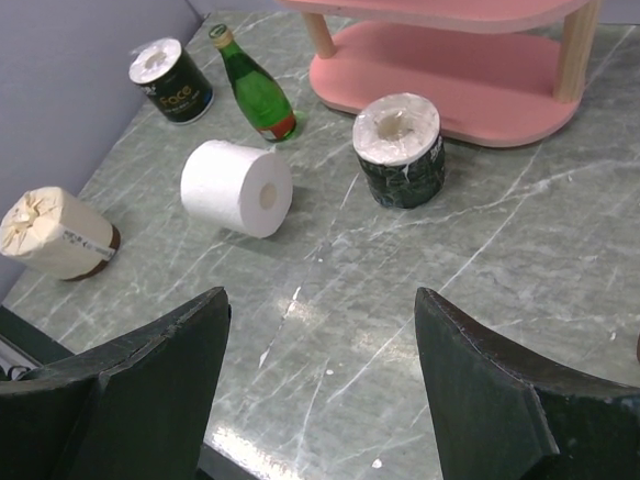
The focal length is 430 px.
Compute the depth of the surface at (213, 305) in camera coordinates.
5.1 in
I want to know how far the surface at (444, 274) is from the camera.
19.4 in
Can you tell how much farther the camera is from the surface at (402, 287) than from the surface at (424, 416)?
2.8 in
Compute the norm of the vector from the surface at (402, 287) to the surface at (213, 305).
15.6 in
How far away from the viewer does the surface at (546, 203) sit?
19.2 in
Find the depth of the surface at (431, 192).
20.8 in
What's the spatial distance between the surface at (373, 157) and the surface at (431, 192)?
4.0 in
